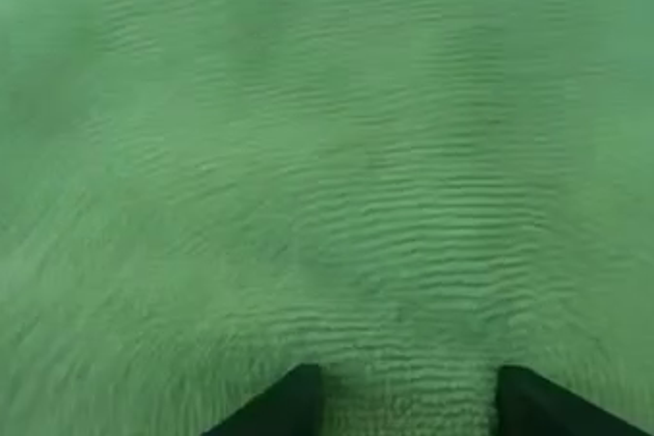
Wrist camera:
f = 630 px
> Within 20 millimetres, is the end effector aimed at the cloth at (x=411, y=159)? Yes or no?
no
> How far forward of the tool tip is the cloth, along the tool axis? Roughly is fine. Say it as you would aloud.
twenty-six millimetres
